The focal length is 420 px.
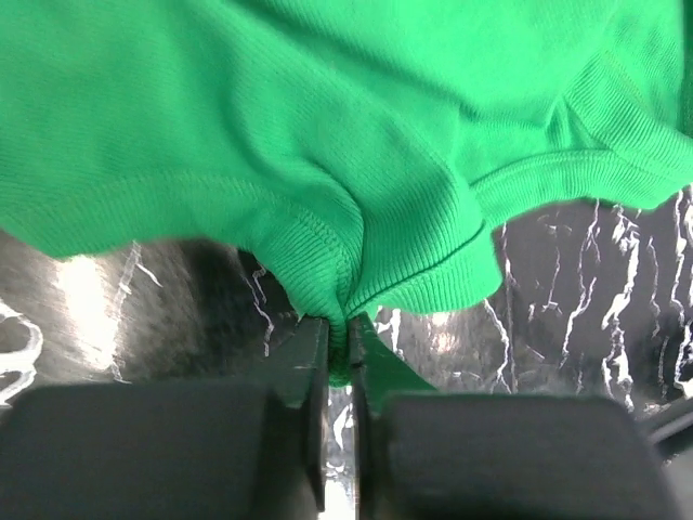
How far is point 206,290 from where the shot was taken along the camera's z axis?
0.510ft

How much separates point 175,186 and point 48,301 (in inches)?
2.27

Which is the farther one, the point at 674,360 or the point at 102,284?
the point at 674,360

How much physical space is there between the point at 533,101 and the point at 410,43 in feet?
0.208

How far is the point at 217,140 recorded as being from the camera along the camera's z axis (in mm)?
132

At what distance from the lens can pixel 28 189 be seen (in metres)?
0.122

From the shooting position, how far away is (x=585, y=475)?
0.099ft

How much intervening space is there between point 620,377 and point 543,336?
2.75 inches

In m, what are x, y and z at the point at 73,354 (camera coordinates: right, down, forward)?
(-0.094, 0.031, 0.143)

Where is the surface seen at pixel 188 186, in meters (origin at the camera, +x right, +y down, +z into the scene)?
(-0.051, -0.025, 0.136)

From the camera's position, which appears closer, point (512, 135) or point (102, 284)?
point (102, 284)

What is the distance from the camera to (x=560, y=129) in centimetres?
18.5

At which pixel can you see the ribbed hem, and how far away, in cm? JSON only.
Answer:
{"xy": [345, 314], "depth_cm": 13.8}

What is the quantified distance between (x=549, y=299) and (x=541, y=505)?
208mm

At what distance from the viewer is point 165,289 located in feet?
0.494

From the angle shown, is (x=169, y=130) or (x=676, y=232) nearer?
(x=169, y=130)

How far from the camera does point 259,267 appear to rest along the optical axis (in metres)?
0.161

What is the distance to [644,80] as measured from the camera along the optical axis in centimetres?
19.5
